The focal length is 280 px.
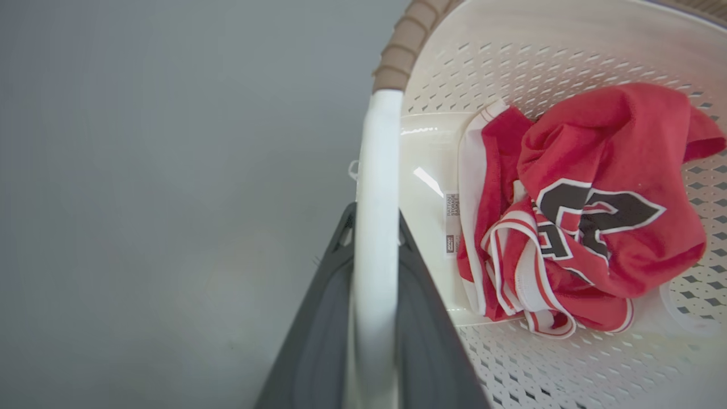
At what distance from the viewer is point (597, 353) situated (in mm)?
188

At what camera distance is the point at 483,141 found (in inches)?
8.01

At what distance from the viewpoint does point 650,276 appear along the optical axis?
0.17m

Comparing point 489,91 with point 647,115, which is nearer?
point 647,115

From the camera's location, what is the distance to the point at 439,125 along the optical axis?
0.683 ft

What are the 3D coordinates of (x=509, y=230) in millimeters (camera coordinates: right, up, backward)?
(101, -24, -190)

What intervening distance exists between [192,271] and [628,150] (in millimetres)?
327

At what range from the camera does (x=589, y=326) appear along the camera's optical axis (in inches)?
7.57

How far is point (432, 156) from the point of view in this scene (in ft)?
0.71

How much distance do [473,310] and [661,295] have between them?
0.431 ft

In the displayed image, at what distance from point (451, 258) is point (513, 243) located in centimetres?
4.8

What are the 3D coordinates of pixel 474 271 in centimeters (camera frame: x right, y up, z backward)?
(8.5, -5.7, -20.9)

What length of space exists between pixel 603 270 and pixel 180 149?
33.7cm

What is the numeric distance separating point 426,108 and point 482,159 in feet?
0.19

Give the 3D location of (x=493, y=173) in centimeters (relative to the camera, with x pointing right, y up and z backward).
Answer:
(9.5, 1.6, -20.2)

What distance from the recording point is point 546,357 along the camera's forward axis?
0.621 ft

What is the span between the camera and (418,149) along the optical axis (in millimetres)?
214

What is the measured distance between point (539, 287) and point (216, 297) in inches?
10.26

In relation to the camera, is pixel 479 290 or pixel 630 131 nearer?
pixel 630 131

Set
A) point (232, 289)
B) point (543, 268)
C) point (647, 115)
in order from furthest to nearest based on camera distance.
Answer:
point (232, 289) > point (543, 268) > point (647, 115)

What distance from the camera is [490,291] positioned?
8.23 inches

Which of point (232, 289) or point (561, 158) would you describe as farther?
point (232, 289)

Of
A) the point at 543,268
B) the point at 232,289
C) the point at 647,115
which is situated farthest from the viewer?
the point at 232,289
